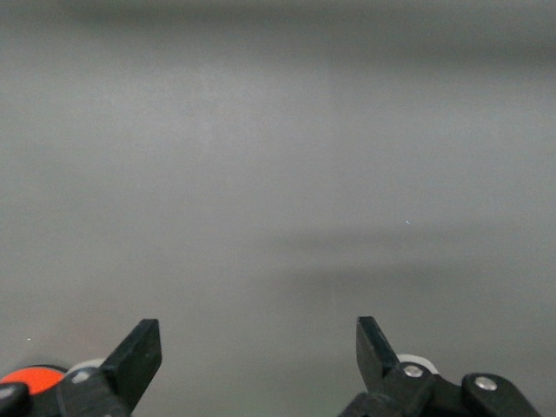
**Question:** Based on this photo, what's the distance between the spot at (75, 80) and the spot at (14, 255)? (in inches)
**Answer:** 12.7in.

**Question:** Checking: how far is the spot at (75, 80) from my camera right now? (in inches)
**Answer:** 21.4in.

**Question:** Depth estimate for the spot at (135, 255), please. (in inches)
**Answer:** 23.4in.

